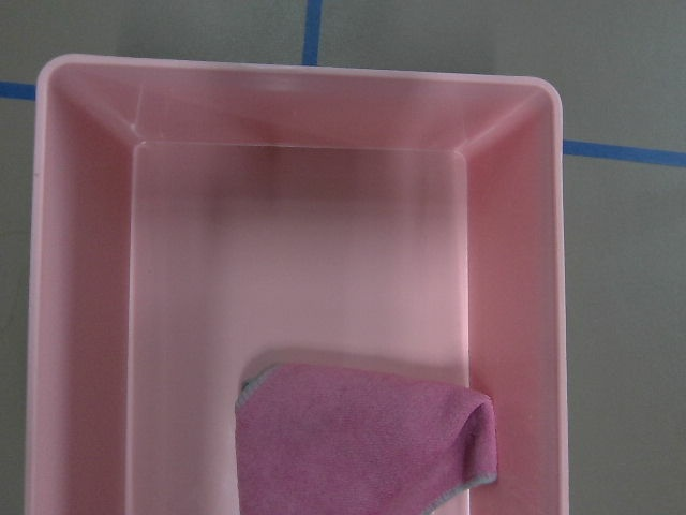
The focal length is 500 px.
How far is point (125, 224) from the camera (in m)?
0.309
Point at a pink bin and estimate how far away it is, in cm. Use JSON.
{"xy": [81, 269], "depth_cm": 25.5}
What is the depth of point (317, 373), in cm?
31.1
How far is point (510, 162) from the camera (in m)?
0.288
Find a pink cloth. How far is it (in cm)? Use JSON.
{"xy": [360, 439], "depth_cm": 30.7}
